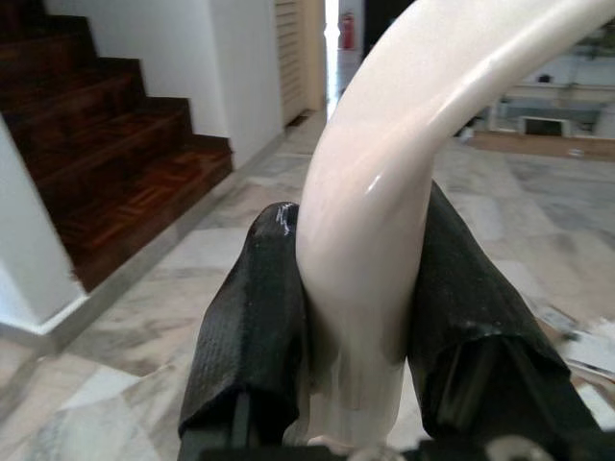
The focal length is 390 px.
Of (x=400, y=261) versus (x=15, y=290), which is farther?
(x=15, y=290)

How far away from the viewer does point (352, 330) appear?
2.58 inches

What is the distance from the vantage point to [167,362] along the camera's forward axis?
3.285 ft

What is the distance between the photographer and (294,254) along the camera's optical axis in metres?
0.067

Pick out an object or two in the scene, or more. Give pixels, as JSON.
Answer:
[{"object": "dustpan handle", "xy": [383, 173]}]

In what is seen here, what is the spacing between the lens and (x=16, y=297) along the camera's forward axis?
95.2cm

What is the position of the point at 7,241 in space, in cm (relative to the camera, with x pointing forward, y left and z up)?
(86.7, 68.5, -4.0)

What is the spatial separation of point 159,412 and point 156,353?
172 millimetres

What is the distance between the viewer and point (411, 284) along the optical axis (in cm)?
6.3

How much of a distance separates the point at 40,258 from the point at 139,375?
37.7 cm

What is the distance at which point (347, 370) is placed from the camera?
0.071 meters

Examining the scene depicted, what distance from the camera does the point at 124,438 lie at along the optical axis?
849mm

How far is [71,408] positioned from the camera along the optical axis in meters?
0.907

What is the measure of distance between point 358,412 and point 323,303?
0.106 ft

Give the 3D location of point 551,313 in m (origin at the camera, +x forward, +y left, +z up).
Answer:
(1.003, -0.629, -0.234)

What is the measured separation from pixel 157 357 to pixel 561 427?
3.576 feet

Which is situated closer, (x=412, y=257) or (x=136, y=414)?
(x=412, y=257)
